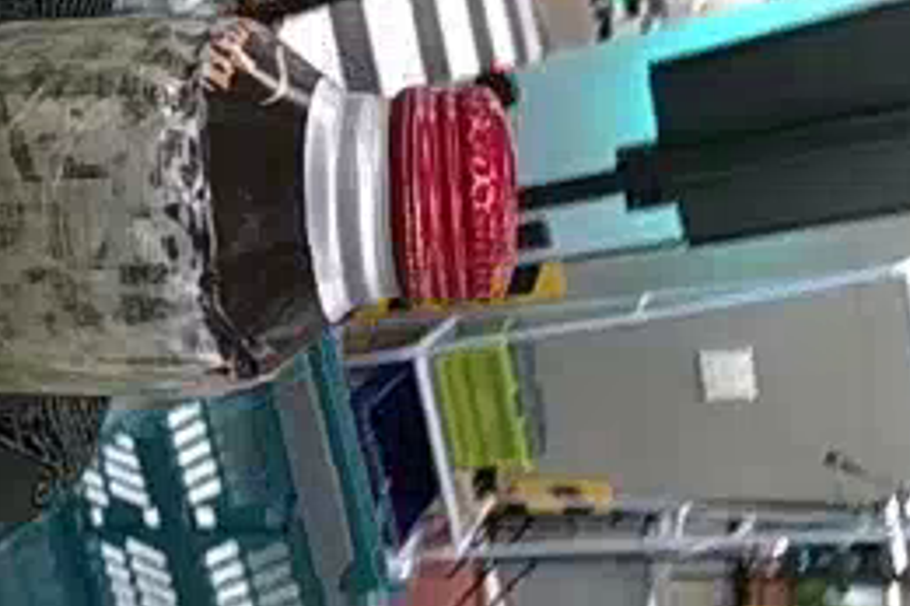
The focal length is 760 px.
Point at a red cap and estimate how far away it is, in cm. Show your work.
Location: (449, 131)
Edges: (455, 89), (455, 299)
Span in the image = 299 - 89 = 210 px
Actual span ≈ 3.7 cm
Distance from the camera = focal length · actual span / span in the image = 760 · 3.7 / 210 = 13.4 cm
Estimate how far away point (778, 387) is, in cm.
195.9
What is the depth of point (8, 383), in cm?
14.0
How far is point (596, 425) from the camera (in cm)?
217.5
